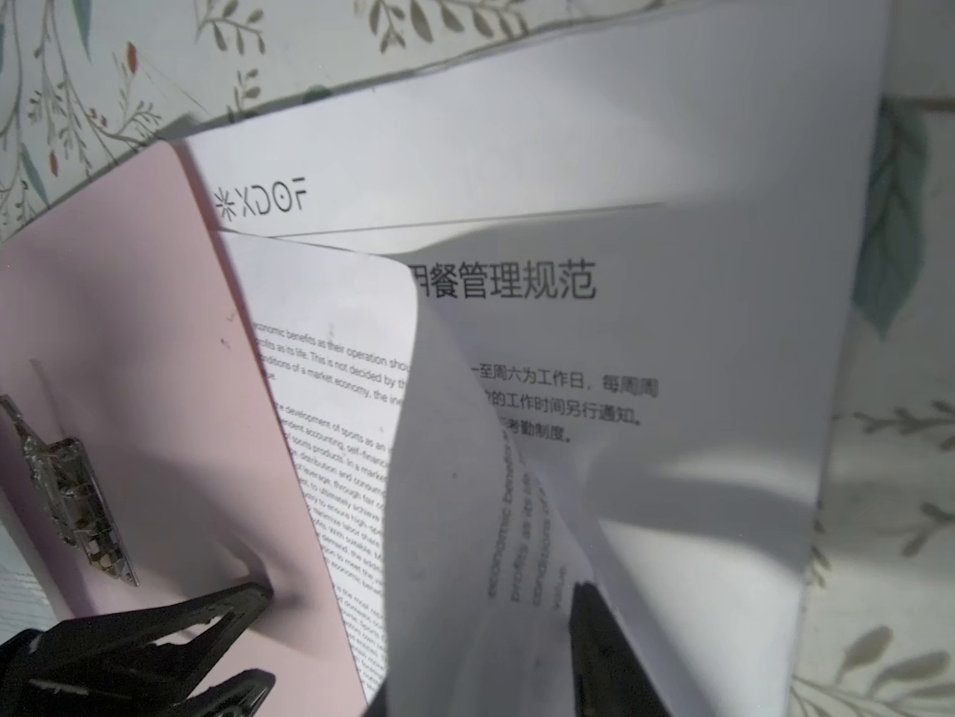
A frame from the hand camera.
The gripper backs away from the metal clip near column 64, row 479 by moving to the right.
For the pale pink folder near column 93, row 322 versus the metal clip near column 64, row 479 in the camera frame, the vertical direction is up.
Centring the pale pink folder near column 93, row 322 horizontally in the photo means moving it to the right.
